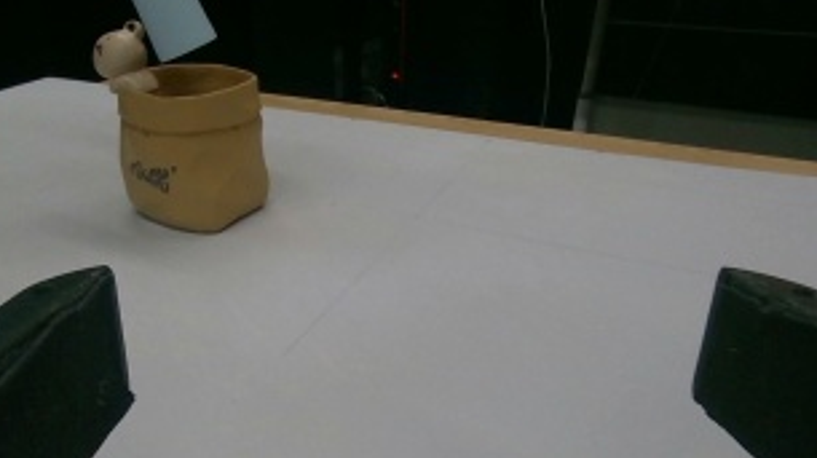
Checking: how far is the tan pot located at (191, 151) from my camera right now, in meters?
Maybe 0.293 m.
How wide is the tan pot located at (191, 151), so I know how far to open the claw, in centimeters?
Around 7.7 cm, I'd say.
